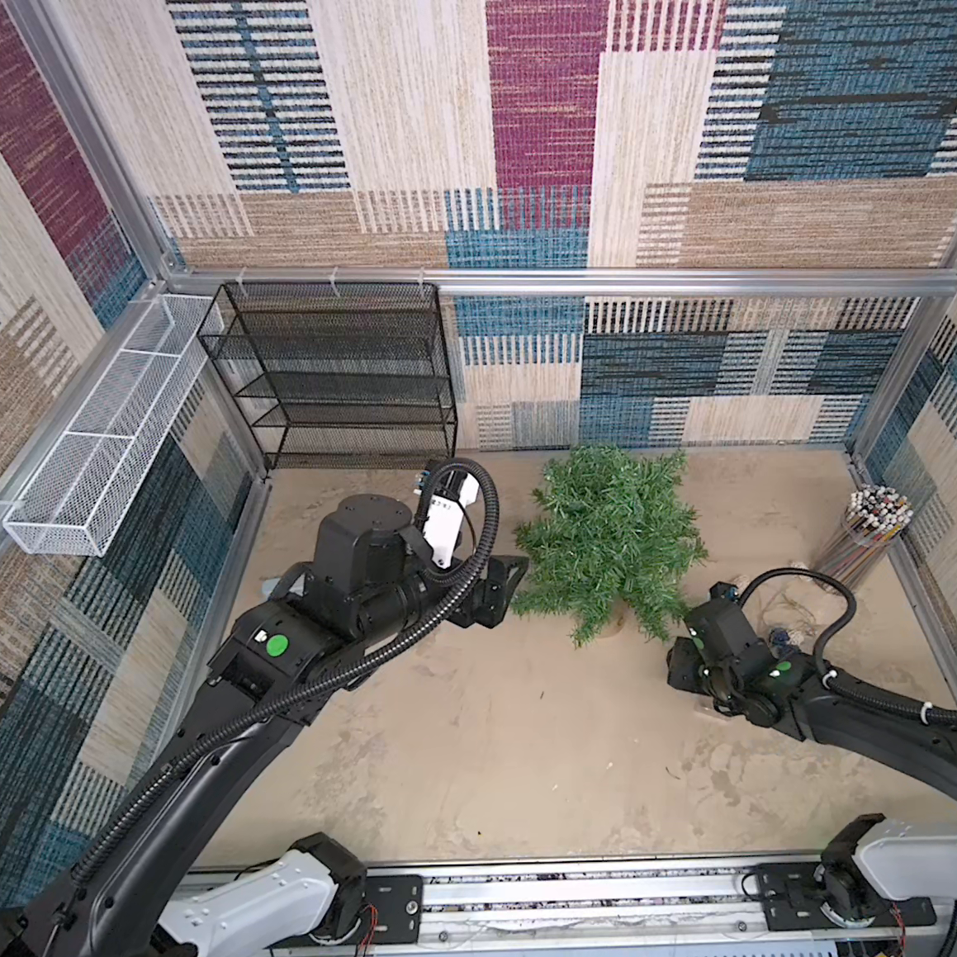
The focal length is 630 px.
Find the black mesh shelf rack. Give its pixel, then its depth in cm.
(304, 364), 110.5 cm
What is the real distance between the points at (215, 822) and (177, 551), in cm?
69.3
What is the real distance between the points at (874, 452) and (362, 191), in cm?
103.4
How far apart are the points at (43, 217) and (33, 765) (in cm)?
63.4
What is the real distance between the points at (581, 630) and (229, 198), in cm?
76.5
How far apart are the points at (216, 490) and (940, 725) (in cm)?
111.6
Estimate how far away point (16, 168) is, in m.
0.694
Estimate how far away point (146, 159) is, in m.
0.833
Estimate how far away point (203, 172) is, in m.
0.843
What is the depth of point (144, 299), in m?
0.910
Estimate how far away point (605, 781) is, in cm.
84.4
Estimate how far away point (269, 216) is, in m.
0.896
